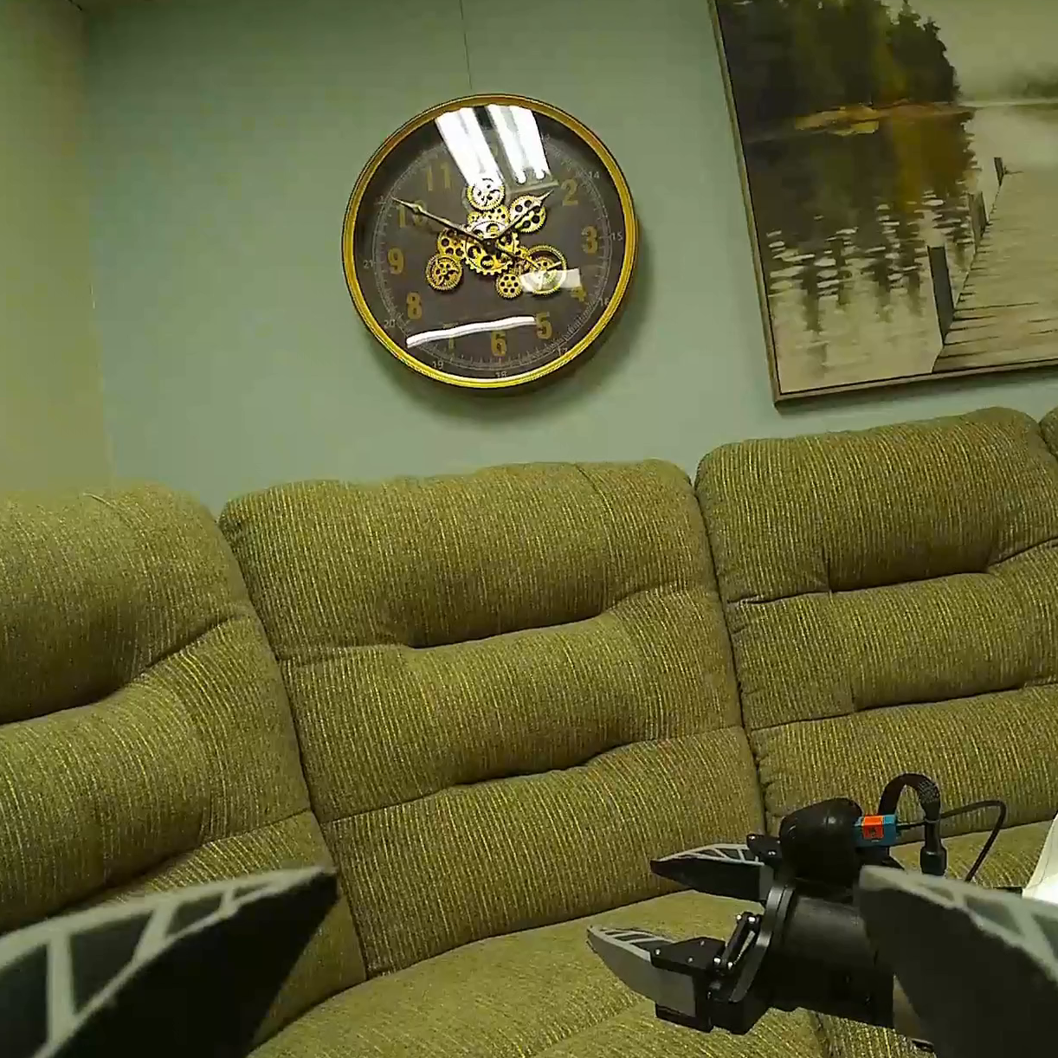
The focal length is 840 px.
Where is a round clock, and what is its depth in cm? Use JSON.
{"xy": [490, 236], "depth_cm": 164.6}
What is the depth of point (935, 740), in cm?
121.3
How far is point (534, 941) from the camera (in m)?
1.016
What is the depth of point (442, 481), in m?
1.270
